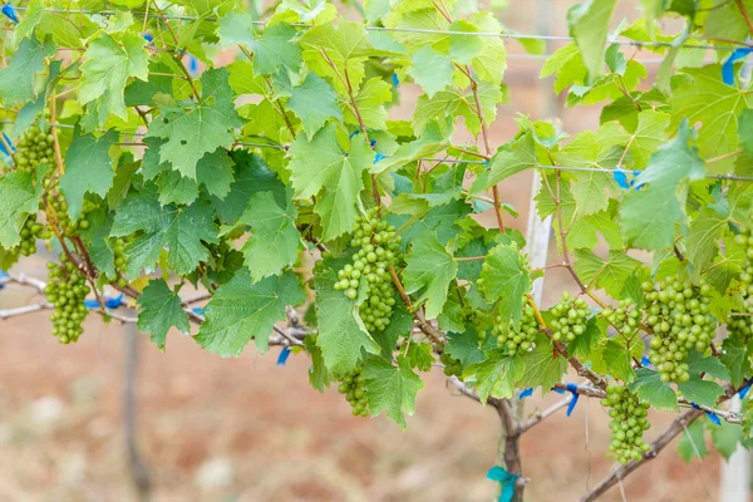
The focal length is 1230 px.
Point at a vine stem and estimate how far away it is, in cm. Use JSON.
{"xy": [416, 313], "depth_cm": 149.6}
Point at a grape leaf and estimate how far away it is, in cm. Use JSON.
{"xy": [662, 193], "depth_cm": 125.7}
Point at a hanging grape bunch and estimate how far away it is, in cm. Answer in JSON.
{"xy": [372, 269], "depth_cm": 144.4}
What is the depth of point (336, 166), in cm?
143.7
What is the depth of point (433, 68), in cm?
140.3
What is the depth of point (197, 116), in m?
1.475
